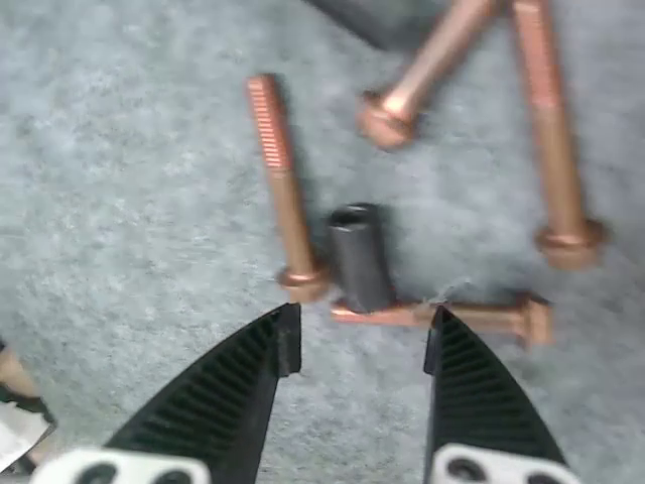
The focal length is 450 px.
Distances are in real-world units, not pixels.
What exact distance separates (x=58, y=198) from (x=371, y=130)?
0.398 ft

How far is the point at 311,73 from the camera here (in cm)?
13.6

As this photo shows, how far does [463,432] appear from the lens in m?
0.084

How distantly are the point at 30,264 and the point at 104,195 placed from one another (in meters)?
0.053

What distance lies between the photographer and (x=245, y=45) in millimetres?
135

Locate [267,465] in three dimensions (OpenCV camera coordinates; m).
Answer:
(-0.033, 0.113, 0.231)

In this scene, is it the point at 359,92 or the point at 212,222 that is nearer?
the point at 359,92

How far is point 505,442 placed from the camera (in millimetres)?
81

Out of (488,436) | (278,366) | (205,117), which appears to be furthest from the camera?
(205,117)

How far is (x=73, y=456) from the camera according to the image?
7.3 cm

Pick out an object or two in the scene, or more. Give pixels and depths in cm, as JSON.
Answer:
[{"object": "short sleeve", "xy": [358, 257], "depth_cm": 14.7}]

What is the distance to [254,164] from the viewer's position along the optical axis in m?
0.153

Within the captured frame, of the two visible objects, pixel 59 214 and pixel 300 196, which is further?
pixel 59 214

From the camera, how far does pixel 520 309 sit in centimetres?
15.5

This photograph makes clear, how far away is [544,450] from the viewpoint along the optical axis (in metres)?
0.079

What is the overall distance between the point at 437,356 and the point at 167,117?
112mm

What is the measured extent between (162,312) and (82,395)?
7.7 cm

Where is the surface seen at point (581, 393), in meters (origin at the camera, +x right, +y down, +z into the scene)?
(0.098, 0.060, 0.180)
